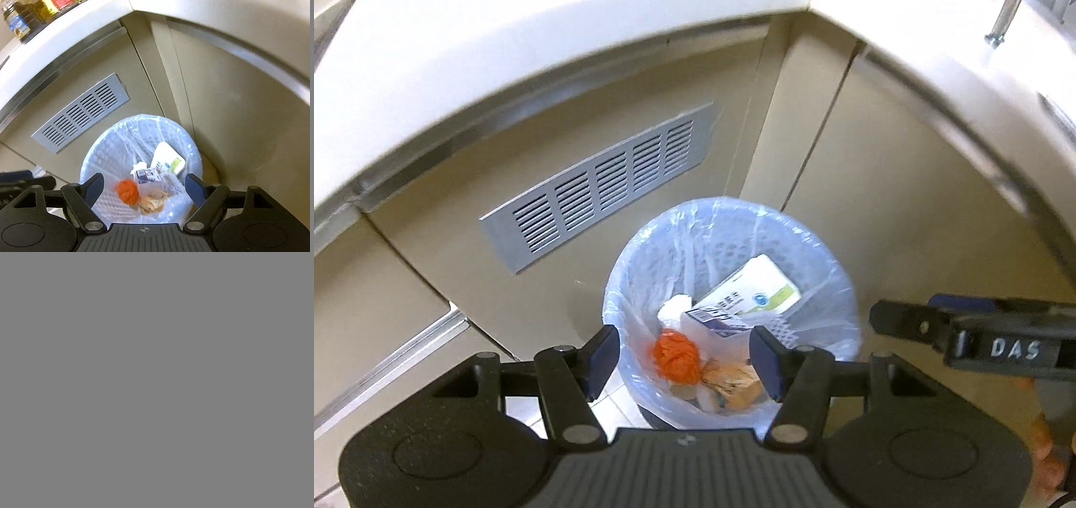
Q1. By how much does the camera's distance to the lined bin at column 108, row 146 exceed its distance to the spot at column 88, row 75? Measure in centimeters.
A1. 9 cm

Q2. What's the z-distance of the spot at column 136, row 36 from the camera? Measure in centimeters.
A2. 30 cm

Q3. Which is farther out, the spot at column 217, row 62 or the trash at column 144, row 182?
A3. the trash at column 144, row 182

